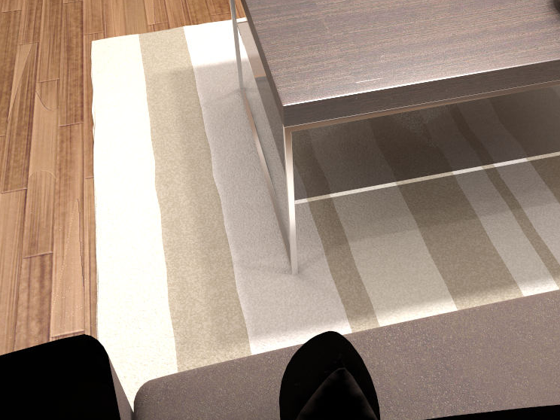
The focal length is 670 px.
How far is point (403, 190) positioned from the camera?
1.95m

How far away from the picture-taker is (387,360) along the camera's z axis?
94cm

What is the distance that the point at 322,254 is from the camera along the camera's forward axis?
1799 millimetres

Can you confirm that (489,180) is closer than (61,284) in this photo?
No

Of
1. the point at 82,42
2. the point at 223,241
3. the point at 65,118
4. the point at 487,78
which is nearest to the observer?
the point at 487,78

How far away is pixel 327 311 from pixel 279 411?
0.78 m

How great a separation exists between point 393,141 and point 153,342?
78cm

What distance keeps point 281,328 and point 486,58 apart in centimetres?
78

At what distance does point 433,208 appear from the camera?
189 cm

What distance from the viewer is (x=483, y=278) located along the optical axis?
171 centimetres

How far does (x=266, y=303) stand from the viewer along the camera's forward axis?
169cm

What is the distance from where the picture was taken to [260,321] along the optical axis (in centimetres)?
166

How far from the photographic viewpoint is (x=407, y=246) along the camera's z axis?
180 cm

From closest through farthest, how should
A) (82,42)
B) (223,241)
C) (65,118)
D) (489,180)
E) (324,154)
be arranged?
(324,154), (223,241), (489,180), (65,118), (82,42)

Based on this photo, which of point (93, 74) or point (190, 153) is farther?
point (93, 74)

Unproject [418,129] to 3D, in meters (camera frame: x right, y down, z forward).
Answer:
(0.36, -0.21, 1.73)

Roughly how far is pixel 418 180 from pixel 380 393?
2.63ft

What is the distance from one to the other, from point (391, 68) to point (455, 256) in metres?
0.59

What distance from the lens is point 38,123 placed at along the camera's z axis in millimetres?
2271

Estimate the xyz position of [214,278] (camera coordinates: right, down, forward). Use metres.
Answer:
(-0.17, 0.18, 1.76)

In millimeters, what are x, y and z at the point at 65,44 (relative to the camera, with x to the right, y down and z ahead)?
(-839, -647, 2609)

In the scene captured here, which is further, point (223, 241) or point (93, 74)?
point (93, 74)

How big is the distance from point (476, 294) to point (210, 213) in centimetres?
76
